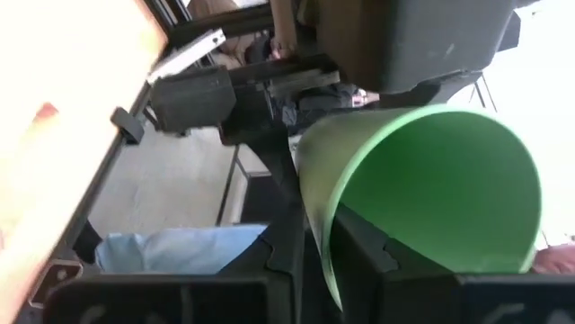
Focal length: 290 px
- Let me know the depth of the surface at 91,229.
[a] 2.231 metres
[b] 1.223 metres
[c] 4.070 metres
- b
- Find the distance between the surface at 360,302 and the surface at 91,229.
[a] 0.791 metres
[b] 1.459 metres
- b
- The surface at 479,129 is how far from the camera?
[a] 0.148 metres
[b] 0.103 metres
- b
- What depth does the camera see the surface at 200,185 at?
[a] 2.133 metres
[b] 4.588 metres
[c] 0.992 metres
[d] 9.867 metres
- a
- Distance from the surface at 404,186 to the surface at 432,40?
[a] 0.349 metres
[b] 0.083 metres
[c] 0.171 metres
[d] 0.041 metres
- b
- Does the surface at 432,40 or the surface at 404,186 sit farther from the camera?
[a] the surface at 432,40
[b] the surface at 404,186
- b
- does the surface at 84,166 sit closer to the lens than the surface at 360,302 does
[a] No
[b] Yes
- a
